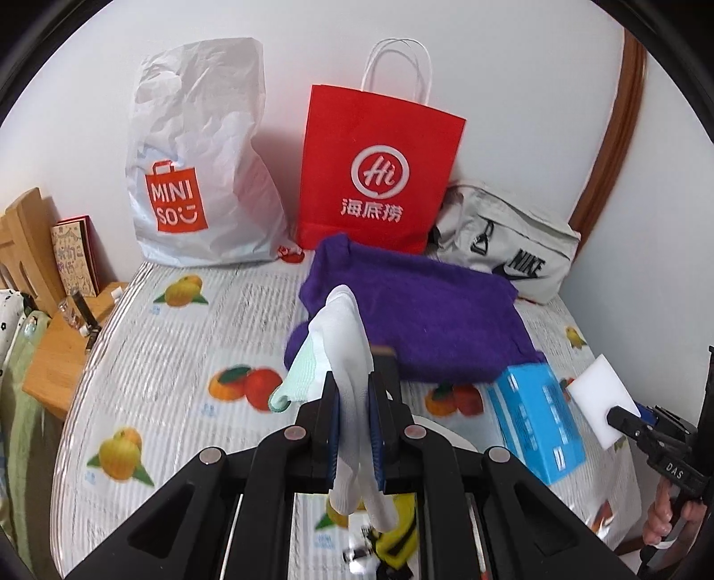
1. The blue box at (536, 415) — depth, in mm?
242
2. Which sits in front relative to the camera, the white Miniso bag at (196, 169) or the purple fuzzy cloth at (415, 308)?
white Miniso bag
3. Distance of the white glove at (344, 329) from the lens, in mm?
129
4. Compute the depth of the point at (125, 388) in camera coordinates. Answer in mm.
225
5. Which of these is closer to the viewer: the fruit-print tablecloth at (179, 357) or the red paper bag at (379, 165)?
fruit-print tablecloth
